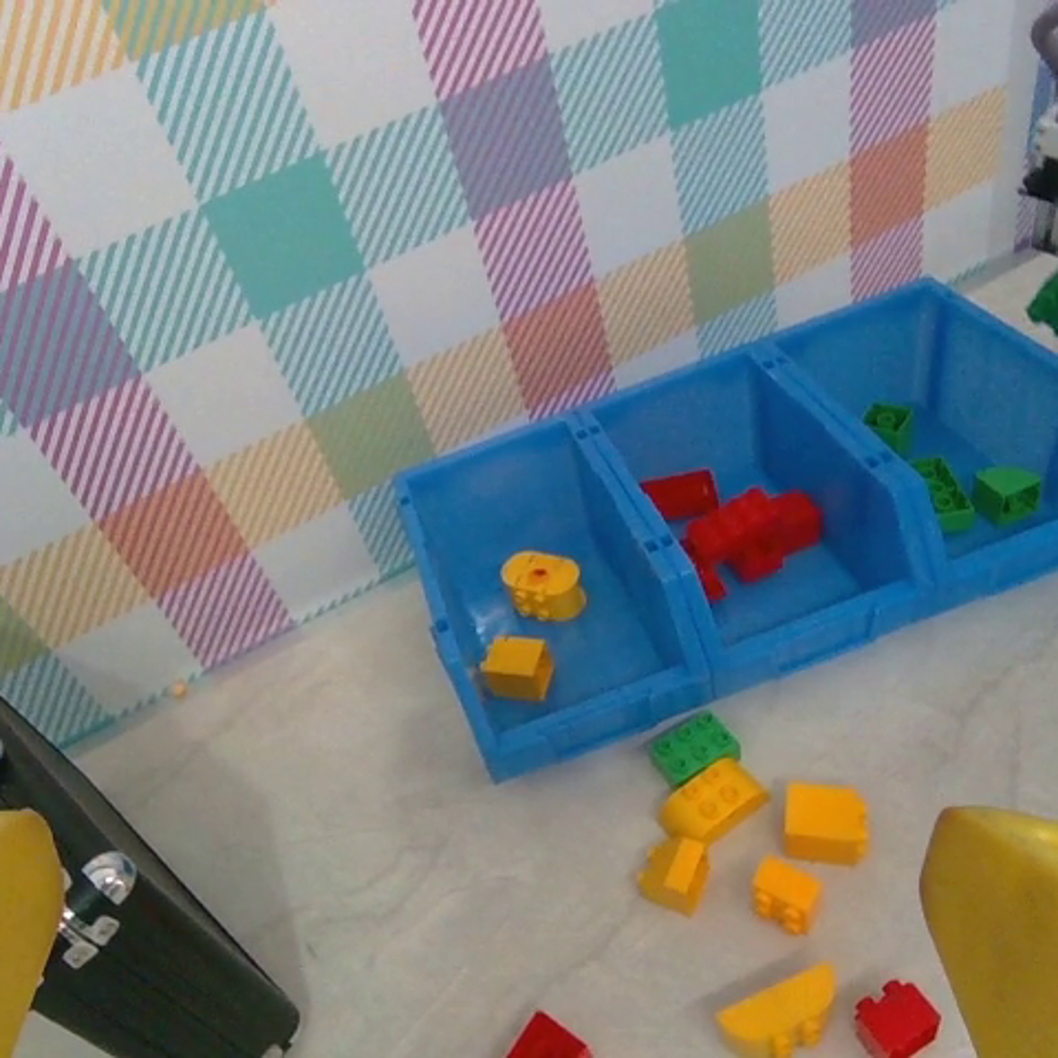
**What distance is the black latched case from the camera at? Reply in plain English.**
The camera is 38.6 cm from the black latched case.

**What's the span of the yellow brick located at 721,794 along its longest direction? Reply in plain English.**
6.0 cm or so.

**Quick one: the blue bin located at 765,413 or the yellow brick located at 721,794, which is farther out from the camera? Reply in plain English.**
the blue bin

